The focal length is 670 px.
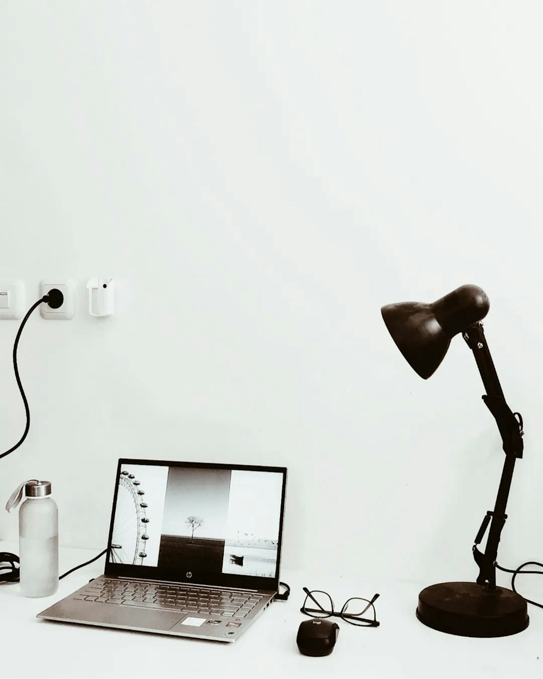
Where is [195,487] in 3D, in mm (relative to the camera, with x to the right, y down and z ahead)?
(-135, 265, 1201)

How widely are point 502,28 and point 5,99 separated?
0.97 metres

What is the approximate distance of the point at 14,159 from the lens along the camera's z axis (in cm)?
139

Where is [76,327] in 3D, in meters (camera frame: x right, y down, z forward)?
(-0.40, -0.02, 1.37)

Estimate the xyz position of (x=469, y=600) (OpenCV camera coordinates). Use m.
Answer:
(0.29, 0.39, 1.00)

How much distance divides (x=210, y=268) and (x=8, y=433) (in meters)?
0.56

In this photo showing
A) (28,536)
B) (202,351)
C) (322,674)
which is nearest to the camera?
(322,674)

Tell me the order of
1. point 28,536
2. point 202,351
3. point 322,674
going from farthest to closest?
point 202,351 > point 28,536 > point 322,674

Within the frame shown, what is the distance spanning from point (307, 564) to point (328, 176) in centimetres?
71

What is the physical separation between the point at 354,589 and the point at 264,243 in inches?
25.1

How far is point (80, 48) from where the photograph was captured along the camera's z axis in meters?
1.33

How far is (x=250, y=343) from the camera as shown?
1.27 meters

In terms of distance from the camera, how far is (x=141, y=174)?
1316 mm

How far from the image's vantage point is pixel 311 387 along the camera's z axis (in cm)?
124

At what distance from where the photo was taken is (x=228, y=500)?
1182mm

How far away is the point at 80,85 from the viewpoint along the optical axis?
1340 millimetres

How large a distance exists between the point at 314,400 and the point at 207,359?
0.22m

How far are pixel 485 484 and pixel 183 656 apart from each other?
23.1 inches

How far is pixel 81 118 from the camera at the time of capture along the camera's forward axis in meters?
1.34

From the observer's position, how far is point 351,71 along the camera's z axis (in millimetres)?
1207

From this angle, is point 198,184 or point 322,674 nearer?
point 322,674

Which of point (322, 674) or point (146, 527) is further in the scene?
point (146, 527)
